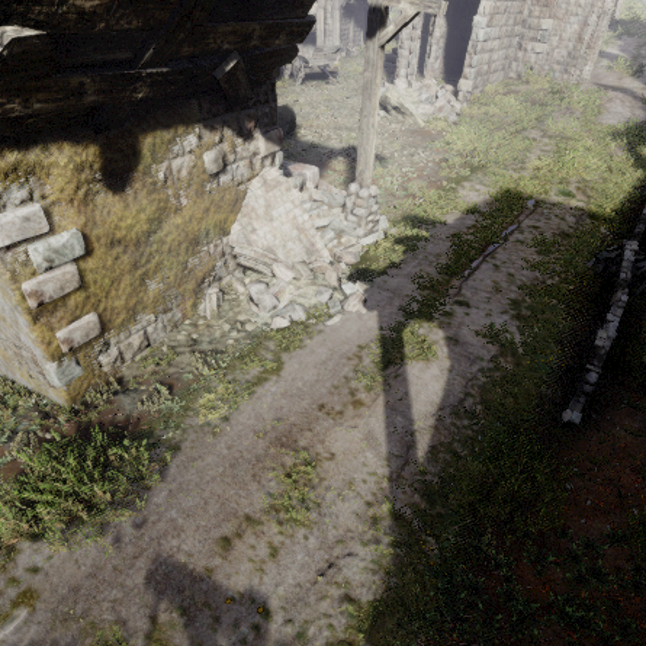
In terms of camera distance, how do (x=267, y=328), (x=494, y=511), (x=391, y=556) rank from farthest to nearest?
1. (x=267, y=328)
2. (x=494, y=511)
3. (x=391, y=556)

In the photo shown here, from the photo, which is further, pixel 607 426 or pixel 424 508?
pixel 607 426

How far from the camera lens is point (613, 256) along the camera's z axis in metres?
10.5

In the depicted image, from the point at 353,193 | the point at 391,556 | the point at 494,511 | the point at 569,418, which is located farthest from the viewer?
the point at 353,193

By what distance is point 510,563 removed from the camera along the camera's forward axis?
527cm

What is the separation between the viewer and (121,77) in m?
6.23

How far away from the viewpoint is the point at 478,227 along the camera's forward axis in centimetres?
1196

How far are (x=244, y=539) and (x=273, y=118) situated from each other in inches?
314

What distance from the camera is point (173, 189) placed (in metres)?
8.18

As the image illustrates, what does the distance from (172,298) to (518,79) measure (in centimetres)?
2165

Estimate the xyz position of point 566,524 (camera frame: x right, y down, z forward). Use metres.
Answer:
(3.28, 2.71, 5.68)

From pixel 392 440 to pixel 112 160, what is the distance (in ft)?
18.4

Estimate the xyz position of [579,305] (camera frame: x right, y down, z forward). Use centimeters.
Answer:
(536, -34, 930)

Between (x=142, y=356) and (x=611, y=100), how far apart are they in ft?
70.9

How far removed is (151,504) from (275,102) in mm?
7759

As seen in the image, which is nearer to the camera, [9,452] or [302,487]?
[302,487]

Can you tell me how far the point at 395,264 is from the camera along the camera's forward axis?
10.5 metres

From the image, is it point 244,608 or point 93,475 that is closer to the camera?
point 244,608

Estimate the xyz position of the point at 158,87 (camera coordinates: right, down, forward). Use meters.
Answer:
(-2.15, -3.09, 6.89)

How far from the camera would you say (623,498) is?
19.4ft

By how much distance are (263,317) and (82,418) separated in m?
3.56

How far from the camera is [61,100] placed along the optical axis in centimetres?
589

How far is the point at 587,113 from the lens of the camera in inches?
725
